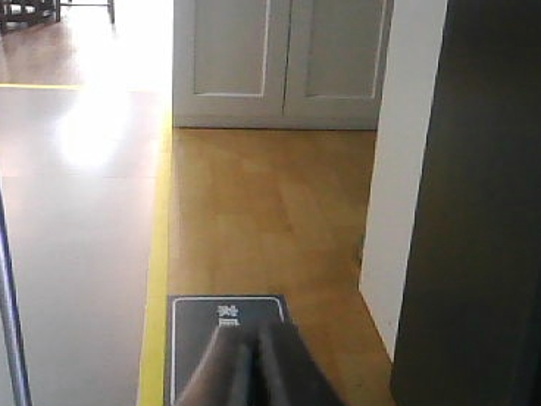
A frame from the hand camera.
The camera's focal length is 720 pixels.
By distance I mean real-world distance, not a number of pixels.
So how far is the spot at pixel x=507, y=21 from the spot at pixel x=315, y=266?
120.1cm
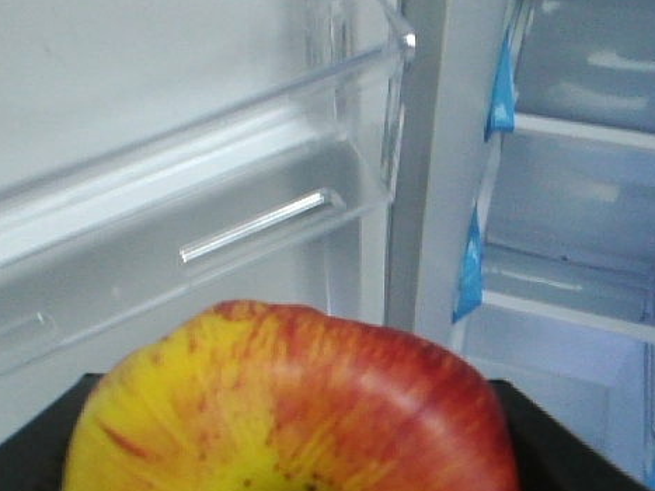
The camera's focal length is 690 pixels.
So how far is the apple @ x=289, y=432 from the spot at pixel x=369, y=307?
39.7cm
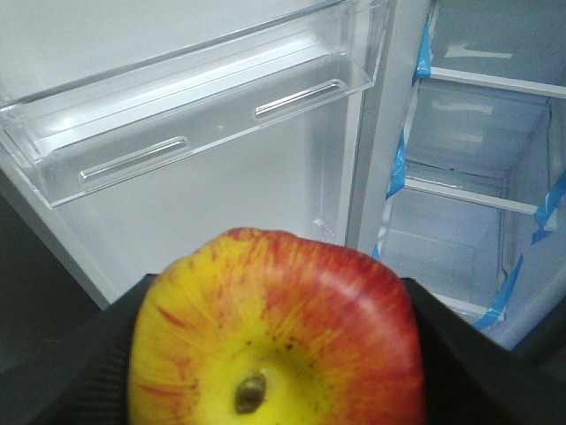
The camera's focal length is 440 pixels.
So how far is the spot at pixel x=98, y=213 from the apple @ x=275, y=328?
35.8cm
